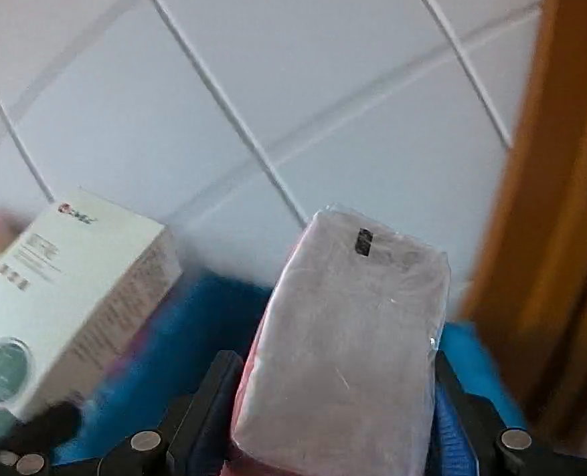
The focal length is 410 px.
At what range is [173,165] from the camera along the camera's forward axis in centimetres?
74.9

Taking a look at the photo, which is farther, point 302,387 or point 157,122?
point 157,122

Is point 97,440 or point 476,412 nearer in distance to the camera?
point 476,412

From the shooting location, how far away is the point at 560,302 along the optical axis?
657 mm

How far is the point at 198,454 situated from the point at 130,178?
763 mm

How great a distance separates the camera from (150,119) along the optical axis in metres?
0.723

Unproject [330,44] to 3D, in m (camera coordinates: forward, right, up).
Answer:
(0.679, 0.060, 0.347)

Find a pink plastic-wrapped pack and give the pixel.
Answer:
(347, 349)

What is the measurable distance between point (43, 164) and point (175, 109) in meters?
0.322

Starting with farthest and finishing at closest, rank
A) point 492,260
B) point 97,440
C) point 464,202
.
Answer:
point 464,202 → point 492,260 → point 97,440

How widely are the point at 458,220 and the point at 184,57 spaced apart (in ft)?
2.015

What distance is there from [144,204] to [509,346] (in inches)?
30.58

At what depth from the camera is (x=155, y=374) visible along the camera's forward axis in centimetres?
36.0

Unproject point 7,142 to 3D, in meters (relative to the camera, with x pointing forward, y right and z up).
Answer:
(0.732, -0.637, 0.212)

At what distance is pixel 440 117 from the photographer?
28.07 inches

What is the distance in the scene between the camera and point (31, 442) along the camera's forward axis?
10.4 cm

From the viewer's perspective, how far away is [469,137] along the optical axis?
72.1 cm

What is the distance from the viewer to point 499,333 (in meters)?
0.722
